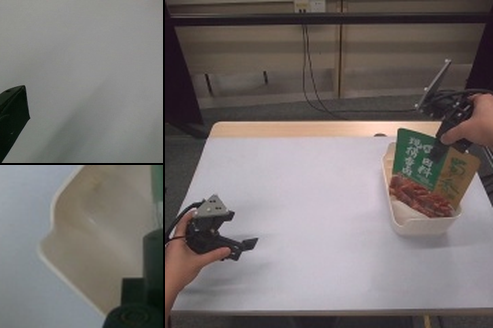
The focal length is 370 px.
### Estimate the distance between the camera and the spot at pixel (17, 165). Measure in millimetres. No need to be exact.
310

### Find the difference in distance from the camera, the spot at pixel (5, 317) versus the spot at pixel (66, 231). Measure in millimetres. No need to be exact.
73

### camera distance: the spot at pixel (31, 207) less than the spot at pixel (128, 323)? Answer yes or no.
no

### Where along the depth axis is the spot at pixel (125, 243), counting from the camera in millimetres? No need to be exact.
299

### Depth estimate for the spot at pixel (126, 246), please. Measure in millimetres. No need to be exact.
299

### Taking depth into account, what's the distance between the spot at pixel (66, 231) and the spot at pixel (126, 246) in millimetres? No need to be exact.
57

